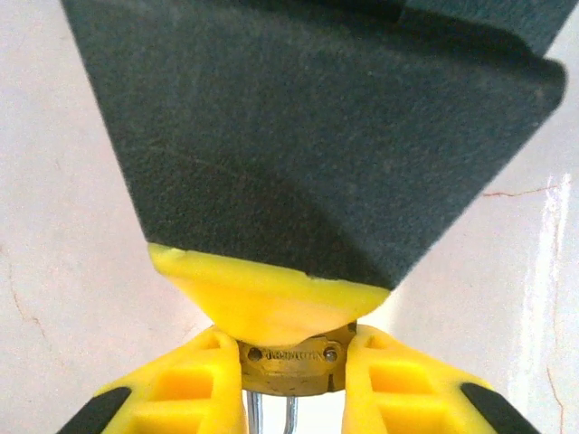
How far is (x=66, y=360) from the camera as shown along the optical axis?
20.0cm

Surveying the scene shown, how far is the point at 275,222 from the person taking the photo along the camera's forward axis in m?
0.047

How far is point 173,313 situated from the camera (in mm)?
190

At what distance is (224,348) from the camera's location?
79 mm

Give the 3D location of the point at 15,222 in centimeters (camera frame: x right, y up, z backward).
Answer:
(-17.1, -0.4, -22.0)

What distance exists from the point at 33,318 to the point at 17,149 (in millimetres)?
108

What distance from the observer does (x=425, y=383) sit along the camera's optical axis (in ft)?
0.220

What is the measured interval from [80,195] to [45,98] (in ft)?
0.243

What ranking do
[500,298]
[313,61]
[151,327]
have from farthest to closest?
1. [151,327]
2. [500,298]
3. [313,61]

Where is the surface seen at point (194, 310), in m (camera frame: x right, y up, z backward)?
(-0.050, -0.050, -0.188)

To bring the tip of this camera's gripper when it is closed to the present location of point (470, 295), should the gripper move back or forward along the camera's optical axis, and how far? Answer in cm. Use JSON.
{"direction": "forward", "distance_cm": 6.8}

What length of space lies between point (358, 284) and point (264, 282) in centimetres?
1.4

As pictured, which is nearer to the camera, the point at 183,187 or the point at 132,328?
the point at 183,187

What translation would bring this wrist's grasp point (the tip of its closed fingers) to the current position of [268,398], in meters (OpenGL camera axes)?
(-0.012, -0.054, -0.080)

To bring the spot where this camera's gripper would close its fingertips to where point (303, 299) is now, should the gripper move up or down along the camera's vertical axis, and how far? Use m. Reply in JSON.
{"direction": "up", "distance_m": 0.022}

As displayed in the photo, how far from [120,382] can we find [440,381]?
0.060 metres

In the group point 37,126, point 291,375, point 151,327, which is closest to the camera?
point 291,375

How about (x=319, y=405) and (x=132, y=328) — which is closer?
(x=319, y=405)

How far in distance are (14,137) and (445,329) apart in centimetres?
28.0

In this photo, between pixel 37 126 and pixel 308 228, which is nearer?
pixel 308 228

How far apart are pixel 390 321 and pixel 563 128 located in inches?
4.71

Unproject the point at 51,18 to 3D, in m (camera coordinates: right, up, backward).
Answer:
(-0.161, 0.133, -0.237)

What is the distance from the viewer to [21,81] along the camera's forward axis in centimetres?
23.5

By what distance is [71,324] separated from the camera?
0.202m

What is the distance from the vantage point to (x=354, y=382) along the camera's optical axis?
0.214 feet

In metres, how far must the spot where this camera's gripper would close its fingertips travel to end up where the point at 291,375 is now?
0.011

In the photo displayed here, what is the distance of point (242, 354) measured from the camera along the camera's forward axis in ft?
0.266
